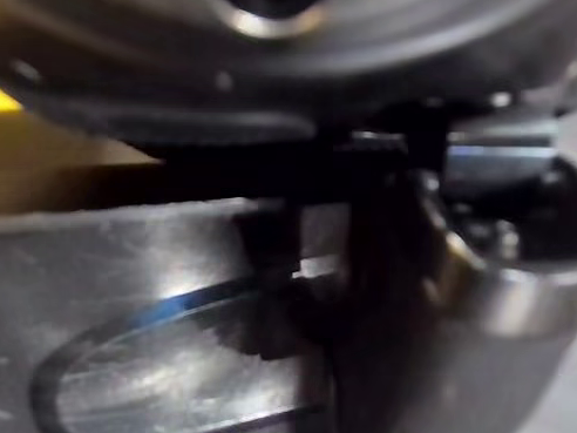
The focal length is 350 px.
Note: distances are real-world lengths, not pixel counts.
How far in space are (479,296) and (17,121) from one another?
0.106 m

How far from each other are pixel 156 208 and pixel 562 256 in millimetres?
66

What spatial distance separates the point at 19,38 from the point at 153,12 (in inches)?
0.72

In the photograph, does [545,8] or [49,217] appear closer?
[545,8]

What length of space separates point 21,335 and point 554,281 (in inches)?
3.74

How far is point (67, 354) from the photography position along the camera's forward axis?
76mm

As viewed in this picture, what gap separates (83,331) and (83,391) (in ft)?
0.055

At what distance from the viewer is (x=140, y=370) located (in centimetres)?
8.1

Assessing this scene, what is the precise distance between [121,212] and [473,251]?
61 millimetres

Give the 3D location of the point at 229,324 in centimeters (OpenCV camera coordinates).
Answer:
(-1.4, 2.6, 8.2)

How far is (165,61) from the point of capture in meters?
0.046

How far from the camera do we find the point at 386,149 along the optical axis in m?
0.066

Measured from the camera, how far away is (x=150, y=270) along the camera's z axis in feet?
0.241

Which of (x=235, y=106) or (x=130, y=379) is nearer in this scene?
(x=235, y=106)

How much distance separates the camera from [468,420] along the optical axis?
0.060 metres

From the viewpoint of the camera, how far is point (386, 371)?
6.3 cm

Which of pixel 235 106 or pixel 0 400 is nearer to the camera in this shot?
pixel 235 106

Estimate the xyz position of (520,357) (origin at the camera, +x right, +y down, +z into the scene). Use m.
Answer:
(0.033, 0.020, 0.051)

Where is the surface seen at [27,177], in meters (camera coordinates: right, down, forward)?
(-0.053, -0.008, 0.070)

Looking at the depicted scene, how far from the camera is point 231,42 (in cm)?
4.5

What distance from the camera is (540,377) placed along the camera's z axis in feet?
0.176
